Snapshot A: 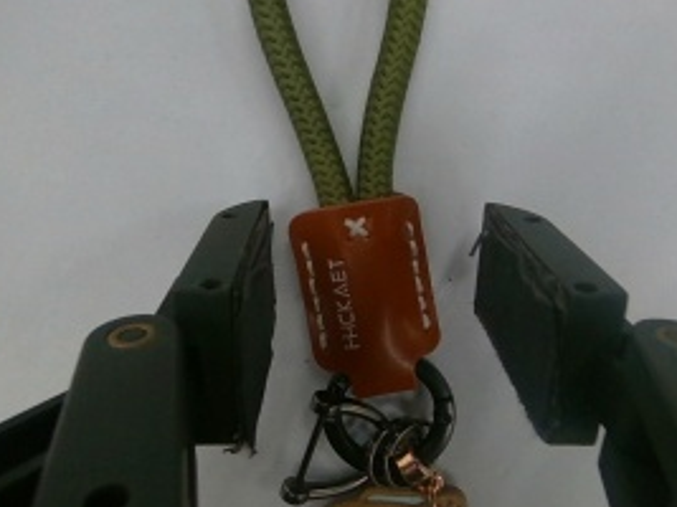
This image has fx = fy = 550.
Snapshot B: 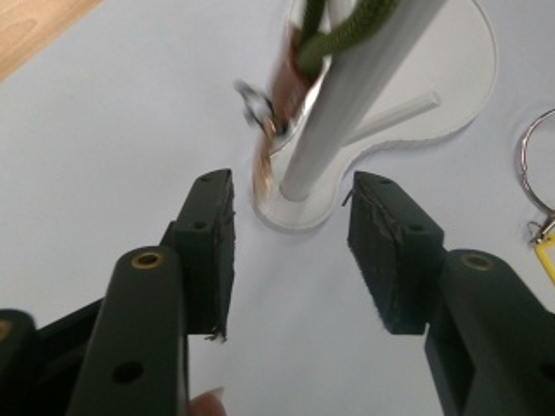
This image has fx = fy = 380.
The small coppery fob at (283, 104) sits 6 inches from the camera.
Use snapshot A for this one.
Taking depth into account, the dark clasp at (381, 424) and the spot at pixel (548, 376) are 2 inches apart.
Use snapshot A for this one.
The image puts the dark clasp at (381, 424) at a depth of 5 inches.
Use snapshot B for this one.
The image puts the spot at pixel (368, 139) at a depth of 10 inches.
